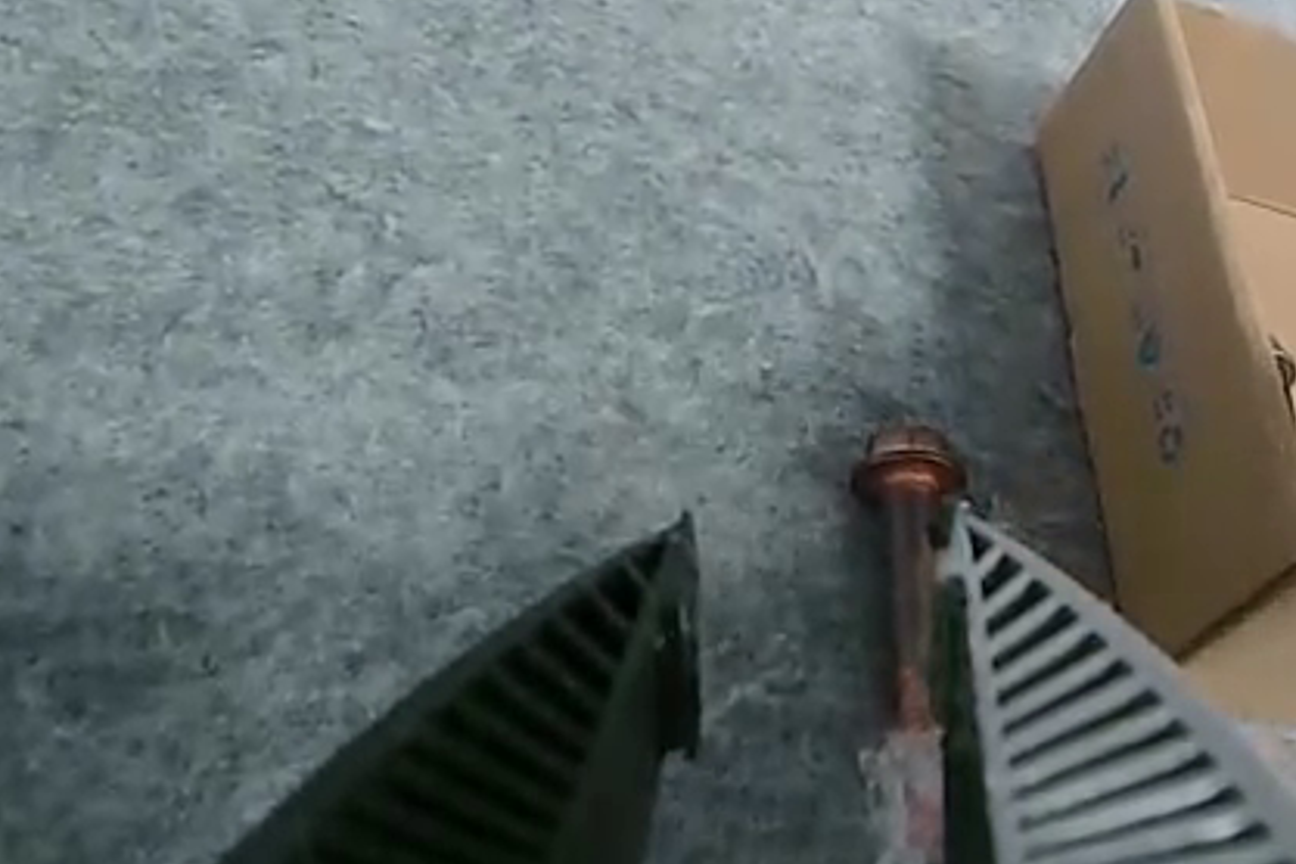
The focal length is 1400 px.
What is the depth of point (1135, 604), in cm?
26.2
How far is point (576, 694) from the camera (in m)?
0.107
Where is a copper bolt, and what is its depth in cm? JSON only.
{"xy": [905, 477], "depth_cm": 25.7}
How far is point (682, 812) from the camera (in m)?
0.208
